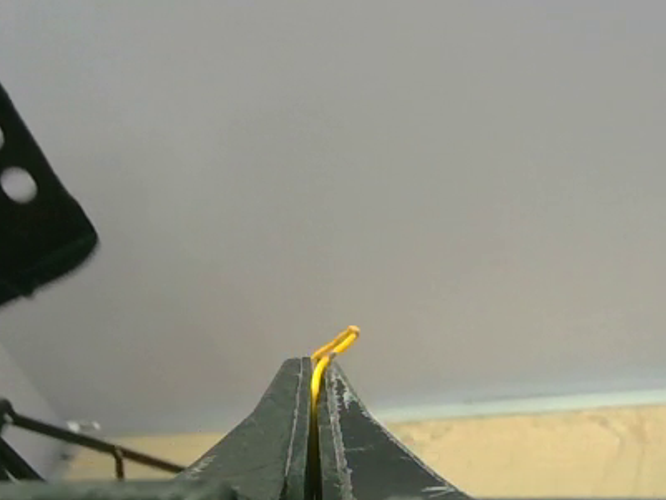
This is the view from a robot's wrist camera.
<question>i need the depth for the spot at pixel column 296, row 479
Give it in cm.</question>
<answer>7.8</answer>
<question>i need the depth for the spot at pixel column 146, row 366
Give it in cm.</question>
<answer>91.3</answer>
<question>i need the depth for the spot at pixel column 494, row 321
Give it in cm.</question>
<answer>74.9</answer>
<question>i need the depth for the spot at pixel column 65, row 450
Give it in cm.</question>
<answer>100.9</answer>
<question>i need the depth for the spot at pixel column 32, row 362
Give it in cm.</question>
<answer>96.3</answer>
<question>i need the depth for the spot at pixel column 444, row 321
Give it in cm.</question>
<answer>76.3</answer>
